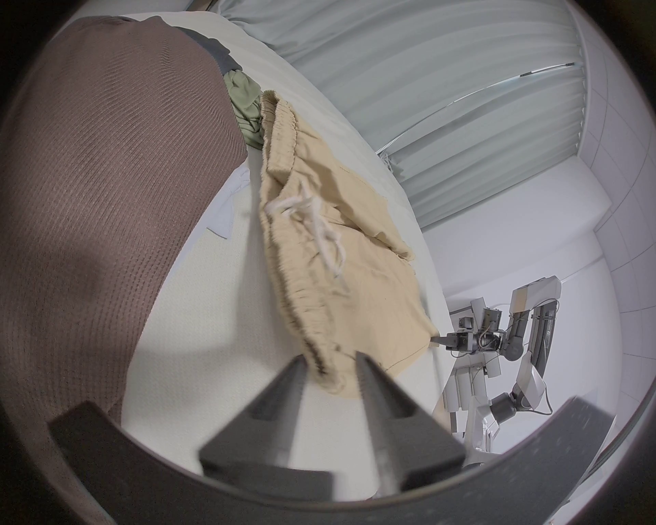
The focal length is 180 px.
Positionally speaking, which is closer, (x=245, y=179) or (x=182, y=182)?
(x=182, y=182)

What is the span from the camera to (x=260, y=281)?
0.453 ft

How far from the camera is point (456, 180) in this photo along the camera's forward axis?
4.623 feet

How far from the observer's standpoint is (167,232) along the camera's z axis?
72 millimetres

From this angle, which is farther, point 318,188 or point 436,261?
point 436,261

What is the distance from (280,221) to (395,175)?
1595mm

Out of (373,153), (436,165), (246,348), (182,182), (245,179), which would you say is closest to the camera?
(182,182)

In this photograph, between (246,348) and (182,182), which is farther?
(246,348)

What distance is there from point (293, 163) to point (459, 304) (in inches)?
110.63

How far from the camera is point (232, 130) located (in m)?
0.133

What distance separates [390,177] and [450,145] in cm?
65.7

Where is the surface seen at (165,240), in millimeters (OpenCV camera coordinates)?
(-84, -11, 72)

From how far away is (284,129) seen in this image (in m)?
0.172

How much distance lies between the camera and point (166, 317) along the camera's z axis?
7.8 centimetres

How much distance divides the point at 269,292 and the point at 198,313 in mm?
58

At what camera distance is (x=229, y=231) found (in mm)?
130

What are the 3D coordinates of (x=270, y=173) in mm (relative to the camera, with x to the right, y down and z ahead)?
(-57, -88, 160)

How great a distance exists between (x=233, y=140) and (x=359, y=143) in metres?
0.836

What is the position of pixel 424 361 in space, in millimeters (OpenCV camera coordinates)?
(229, 233, 351)

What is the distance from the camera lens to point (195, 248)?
0.344ft

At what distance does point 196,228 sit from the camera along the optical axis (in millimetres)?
103

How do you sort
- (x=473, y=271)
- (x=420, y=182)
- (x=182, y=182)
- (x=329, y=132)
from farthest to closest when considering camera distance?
(x=473, y=271) > (x=420, y=182) > (x=329, y=132) > (x=182, y=182)

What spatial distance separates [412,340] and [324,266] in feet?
0.735
